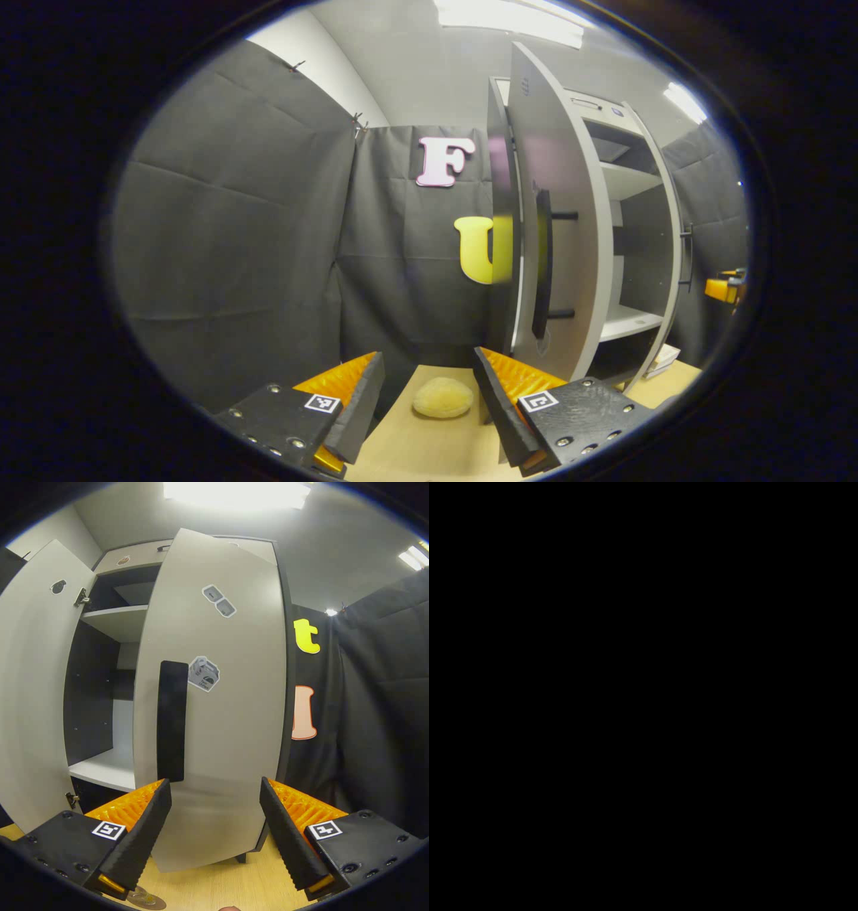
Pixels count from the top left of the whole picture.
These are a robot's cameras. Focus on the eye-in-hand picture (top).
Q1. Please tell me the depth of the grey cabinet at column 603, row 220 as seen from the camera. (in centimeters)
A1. approximately 12.7 centimeters

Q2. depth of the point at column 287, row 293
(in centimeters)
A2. approximately 61.2 centimeters

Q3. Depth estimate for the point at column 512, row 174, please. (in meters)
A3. approximately 0.396 meters

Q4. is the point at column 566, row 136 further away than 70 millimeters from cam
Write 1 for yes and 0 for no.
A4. 1

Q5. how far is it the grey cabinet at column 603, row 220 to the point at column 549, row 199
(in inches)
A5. approximately 2.2 inches

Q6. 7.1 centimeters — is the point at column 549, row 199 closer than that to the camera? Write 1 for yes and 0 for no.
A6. 0

